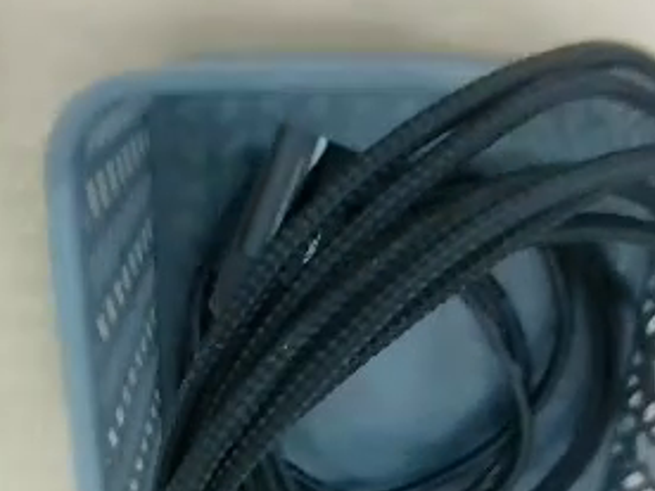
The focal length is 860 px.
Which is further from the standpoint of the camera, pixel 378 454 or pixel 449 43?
pixel 378 454

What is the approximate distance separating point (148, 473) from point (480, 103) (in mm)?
221

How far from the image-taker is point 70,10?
29.7 centimetres

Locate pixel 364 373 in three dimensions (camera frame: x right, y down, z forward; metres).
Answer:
(0.015, 0.052, 0.351)

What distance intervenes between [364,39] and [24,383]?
0.196 meters

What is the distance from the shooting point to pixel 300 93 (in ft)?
1.017

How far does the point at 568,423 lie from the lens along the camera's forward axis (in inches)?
14.33

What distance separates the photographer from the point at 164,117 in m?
0.308

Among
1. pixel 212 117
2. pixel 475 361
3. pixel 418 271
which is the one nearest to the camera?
pixel 418 271

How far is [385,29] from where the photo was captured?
310 mm

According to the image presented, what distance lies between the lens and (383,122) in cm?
31.6

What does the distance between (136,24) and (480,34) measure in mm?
125

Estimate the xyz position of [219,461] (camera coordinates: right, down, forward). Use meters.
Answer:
(-0.016, 0.031, 0.122)

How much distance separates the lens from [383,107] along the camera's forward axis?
0.313m

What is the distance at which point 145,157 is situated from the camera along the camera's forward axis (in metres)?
0.298

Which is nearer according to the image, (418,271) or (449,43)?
(418,271)

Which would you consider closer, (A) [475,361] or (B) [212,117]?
(B) [212,117]

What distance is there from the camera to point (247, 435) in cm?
12.1

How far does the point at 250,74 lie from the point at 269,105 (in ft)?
0.408

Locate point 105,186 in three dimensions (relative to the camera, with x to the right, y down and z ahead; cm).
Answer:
(-6.0, -1.7, 22.9)

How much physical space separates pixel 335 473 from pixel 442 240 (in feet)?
0.870

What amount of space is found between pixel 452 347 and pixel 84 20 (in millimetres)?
193

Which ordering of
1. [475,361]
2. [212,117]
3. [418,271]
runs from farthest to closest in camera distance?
[475,361] > [212,117] > [418,271]
